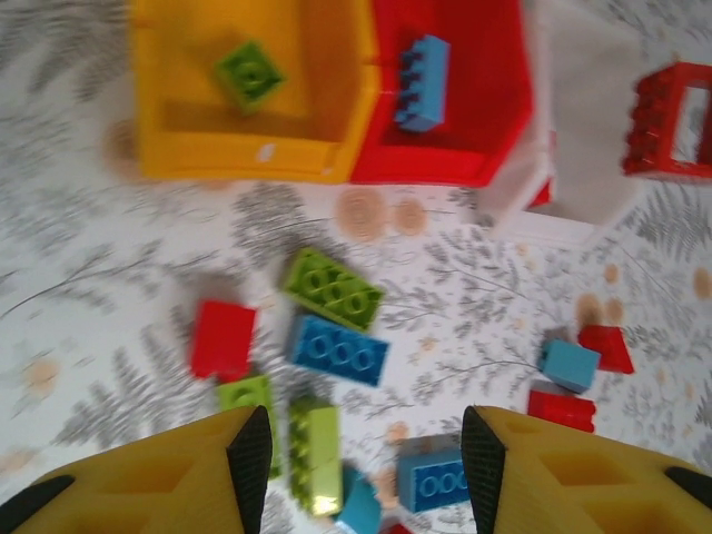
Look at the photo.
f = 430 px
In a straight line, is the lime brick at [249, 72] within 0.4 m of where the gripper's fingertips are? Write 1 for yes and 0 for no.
1
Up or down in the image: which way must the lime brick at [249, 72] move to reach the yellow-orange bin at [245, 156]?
down
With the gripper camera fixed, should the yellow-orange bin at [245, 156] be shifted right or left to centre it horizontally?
right
